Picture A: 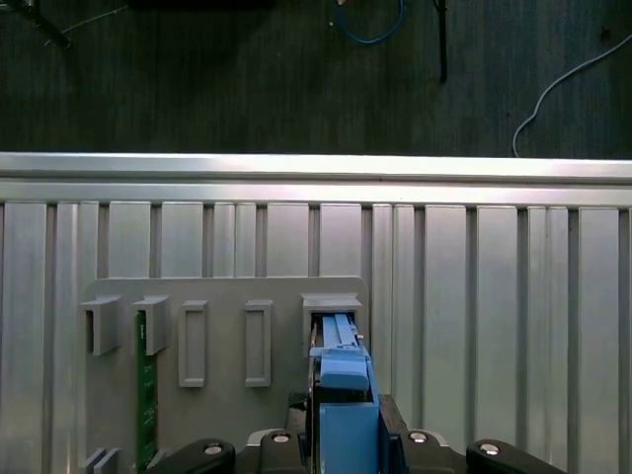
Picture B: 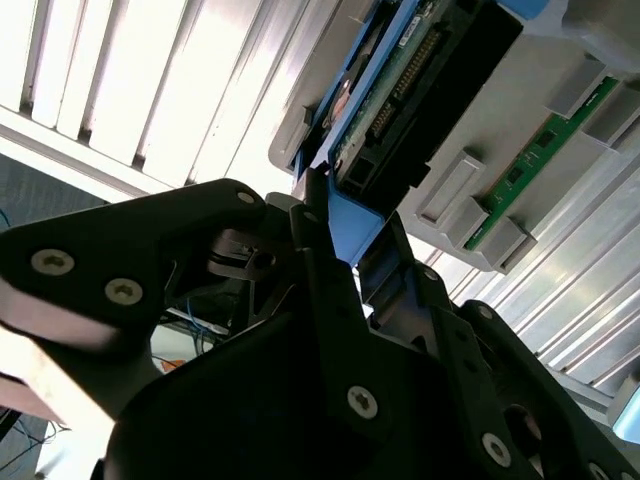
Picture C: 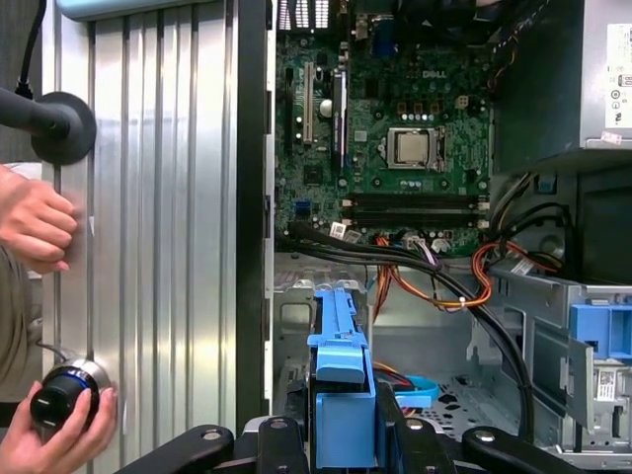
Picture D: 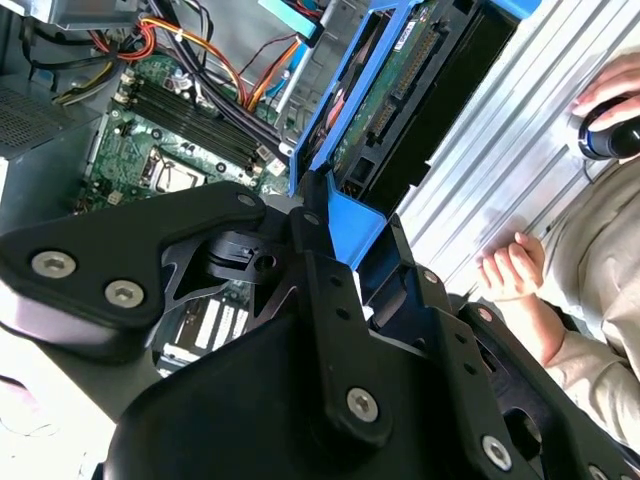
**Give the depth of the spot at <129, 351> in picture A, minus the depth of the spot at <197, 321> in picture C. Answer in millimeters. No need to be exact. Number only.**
-177

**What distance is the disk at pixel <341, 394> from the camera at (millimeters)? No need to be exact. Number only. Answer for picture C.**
130

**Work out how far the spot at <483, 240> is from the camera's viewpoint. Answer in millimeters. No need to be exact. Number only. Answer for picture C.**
430

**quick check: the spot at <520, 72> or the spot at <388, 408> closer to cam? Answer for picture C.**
spot at <388, 408>

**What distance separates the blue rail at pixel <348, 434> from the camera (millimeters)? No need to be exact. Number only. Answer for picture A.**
128

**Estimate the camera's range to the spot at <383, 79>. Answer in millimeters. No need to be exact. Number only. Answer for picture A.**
1132

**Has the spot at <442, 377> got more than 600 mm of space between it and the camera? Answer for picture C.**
no

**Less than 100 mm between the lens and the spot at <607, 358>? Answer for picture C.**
no

